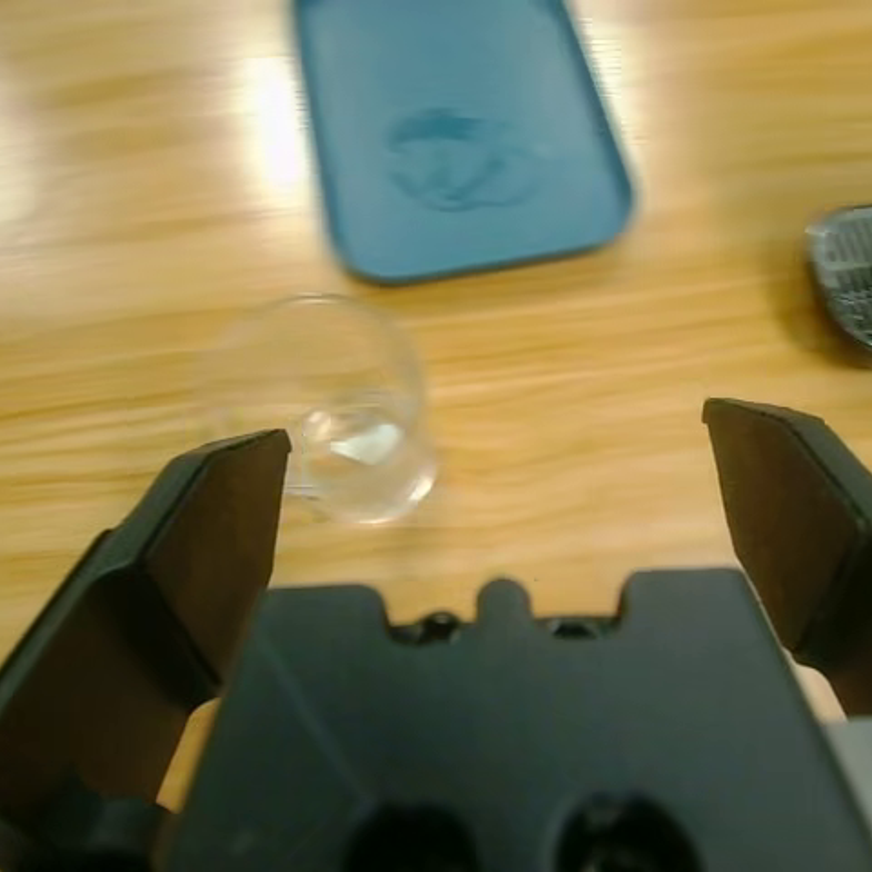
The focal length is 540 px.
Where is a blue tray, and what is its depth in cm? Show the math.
Pixel: (465, 144)
Opposite edges: (314, 147), (599, 102)
Size in the image = √((599 - 314)² + (147 - 102)²) = 289 px
Physical size ≈ 16.8 cm
Distance = focal length × physical size / size in the image = 540 × 16.8 / 289 = 31.4 cm
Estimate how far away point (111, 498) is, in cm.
25.4
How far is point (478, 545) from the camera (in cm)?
25.2
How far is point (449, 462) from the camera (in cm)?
26.2
